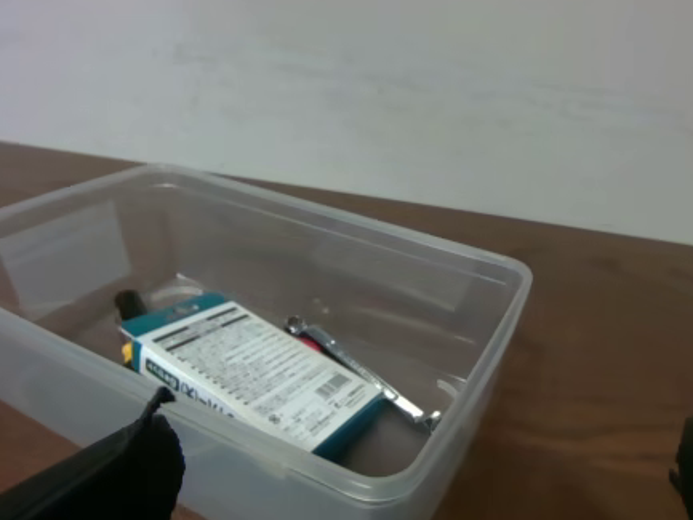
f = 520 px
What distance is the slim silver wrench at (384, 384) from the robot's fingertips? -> 10.1 in
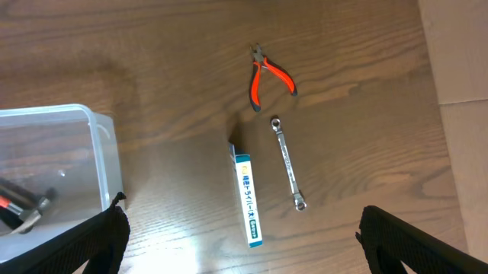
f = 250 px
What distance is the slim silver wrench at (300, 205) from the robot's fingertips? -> 14.3 in
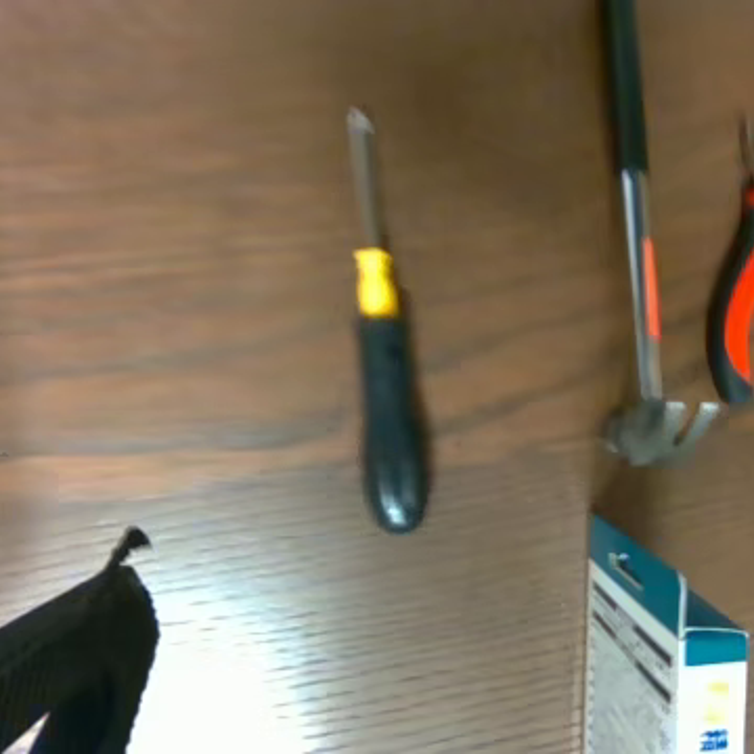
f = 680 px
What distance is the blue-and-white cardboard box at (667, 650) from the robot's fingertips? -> 5.1 in
